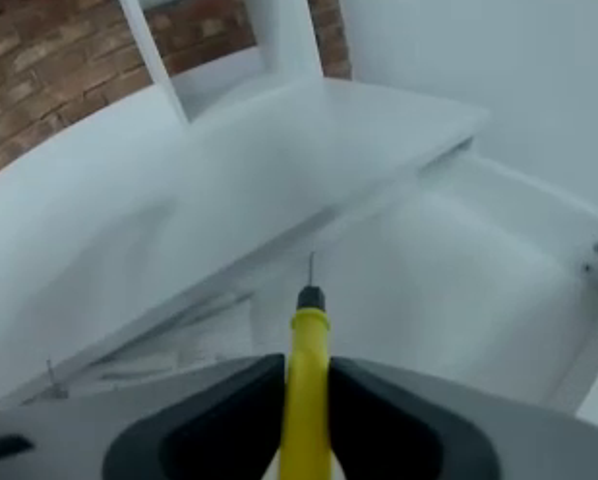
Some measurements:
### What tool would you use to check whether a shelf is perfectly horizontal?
A spirit level.

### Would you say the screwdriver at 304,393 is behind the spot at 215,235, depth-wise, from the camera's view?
No.

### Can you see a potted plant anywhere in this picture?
No, there's no plant.

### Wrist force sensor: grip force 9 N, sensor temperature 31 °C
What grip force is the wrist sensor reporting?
The grip force is 9 N.

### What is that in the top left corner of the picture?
A brick wall.

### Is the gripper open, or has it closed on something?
It is closed on a thin yellow object.

